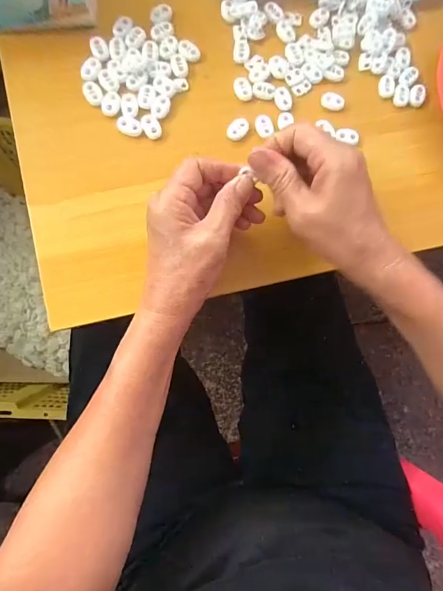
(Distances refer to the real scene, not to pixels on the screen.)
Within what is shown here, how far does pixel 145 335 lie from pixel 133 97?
0.727ft

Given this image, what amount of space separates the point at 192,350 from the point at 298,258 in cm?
53.1

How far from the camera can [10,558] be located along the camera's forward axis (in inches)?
9.91

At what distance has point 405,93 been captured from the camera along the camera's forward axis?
1.230 feet

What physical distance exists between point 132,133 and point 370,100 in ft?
0.760

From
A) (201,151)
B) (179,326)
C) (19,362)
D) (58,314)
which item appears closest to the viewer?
(179,326)

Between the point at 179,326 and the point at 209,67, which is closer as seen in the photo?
the point at 179,326

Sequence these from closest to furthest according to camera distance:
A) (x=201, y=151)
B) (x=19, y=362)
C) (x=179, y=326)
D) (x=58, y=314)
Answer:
(x=179, y=326)
(x=58, y=314)
(x=201, y=151)
(x=19, y=362)

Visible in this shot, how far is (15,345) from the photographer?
0.754m

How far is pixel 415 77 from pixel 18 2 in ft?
1.216

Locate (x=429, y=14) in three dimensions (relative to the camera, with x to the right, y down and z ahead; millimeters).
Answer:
(214, -290, 395)

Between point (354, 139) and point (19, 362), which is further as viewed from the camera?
point (19, 362)

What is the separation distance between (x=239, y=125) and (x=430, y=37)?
8.91 inches

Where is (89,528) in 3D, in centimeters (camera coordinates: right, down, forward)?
(-9.1, 16.0, 26.3)

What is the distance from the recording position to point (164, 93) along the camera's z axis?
0.351 meters

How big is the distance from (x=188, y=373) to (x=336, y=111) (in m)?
0.349

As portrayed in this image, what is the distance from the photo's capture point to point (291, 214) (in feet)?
0.920

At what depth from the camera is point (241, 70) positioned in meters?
0.365

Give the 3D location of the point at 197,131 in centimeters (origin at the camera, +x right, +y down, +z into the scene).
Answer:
(-2.2, -15.2, 35.6)

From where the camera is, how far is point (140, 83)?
0.350 meters

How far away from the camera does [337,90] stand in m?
0.373

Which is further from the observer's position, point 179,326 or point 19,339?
point 19,339

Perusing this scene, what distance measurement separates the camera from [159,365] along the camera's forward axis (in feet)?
0.946
